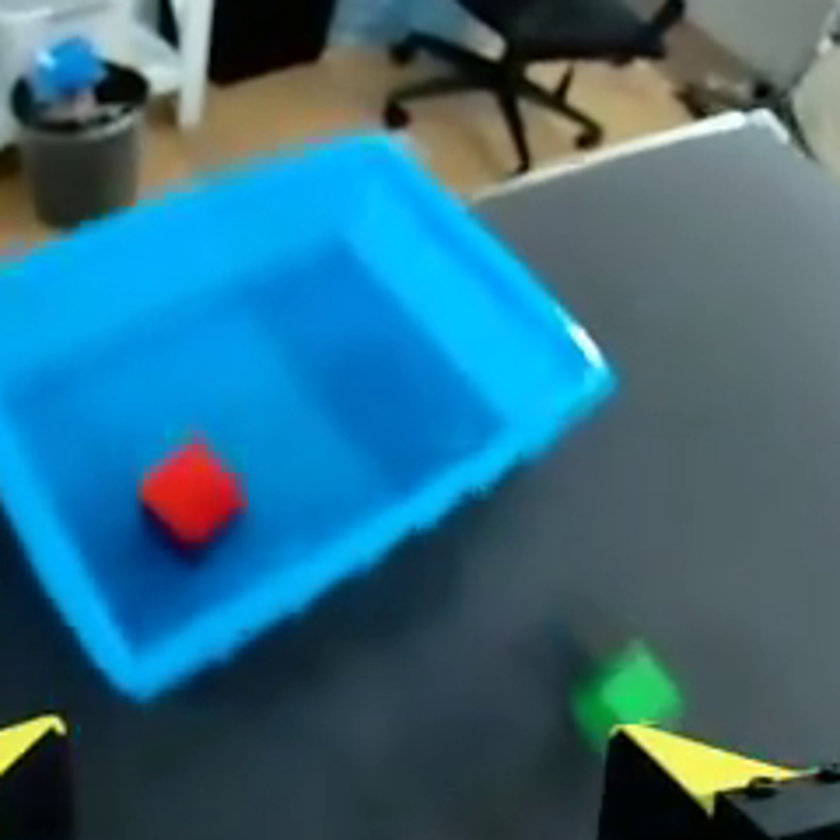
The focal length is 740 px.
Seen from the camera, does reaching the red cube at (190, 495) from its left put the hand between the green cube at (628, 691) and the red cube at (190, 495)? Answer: No.
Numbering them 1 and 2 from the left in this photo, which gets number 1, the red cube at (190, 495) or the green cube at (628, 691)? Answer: The red cube.
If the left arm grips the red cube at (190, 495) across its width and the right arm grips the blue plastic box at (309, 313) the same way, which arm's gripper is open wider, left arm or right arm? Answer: Right arm.
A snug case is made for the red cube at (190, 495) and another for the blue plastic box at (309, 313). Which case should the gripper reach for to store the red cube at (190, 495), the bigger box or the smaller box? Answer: The smaller box.
